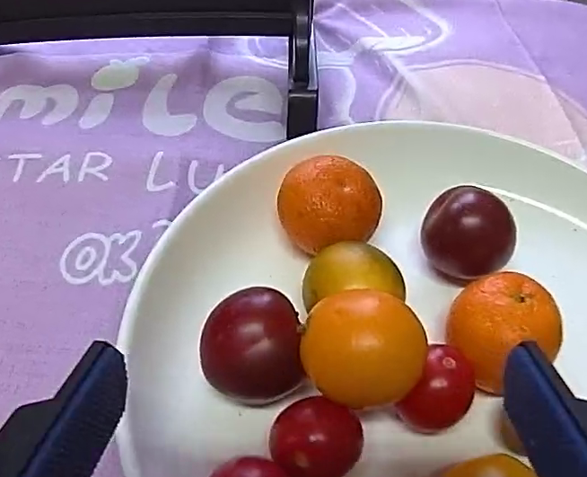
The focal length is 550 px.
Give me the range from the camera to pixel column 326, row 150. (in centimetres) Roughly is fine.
Around 25 centimetres.
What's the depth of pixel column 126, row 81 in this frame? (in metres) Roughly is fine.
Around 0.33 metres.
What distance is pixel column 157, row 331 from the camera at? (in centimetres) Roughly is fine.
Around 19 centimetres.
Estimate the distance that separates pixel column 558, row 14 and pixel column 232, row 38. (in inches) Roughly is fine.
Around 11 inches.
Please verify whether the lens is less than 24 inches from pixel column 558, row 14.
Yes.
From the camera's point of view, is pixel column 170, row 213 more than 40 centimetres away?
No.
